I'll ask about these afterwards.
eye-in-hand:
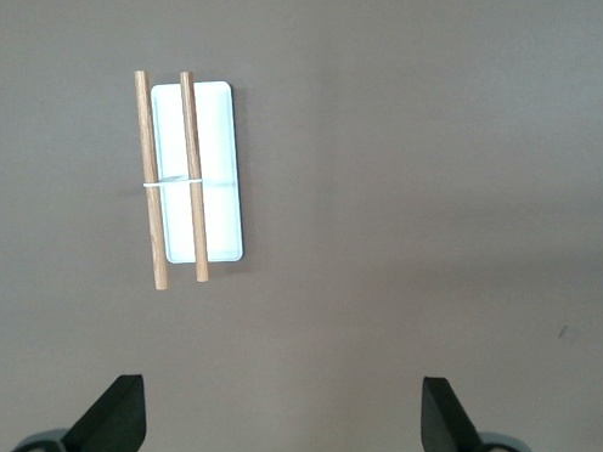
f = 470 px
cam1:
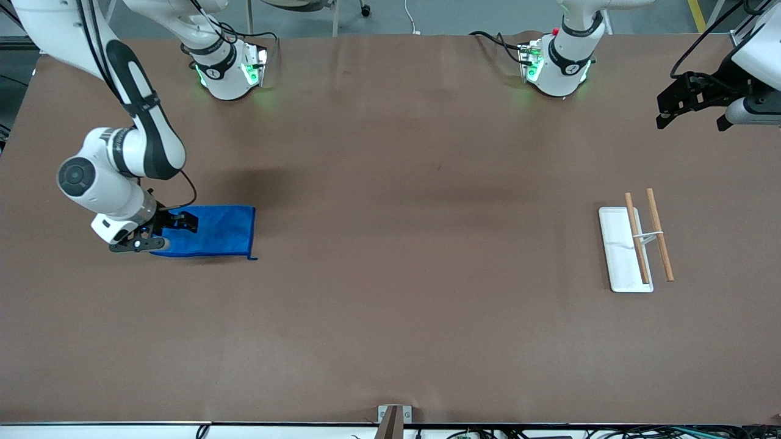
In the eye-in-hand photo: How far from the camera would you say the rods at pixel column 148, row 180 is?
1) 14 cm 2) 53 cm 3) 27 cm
2
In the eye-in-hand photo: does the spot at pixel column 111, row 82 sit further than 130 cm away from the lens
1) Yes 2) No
2
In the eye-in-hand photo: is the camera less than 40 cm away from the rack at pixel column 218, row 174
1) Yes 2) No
2
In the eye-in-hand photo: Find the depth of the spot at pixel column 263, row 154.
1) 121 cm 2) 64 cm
2
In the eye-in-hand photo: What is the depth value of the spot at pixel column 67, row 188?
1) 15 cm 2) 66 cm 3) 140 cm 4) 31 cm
2
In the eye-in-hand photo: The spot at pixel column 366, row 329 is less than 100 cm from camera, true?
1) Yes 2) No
1
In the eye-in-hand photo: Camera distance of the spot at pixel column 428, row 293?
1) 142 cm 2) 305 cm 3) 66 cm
3
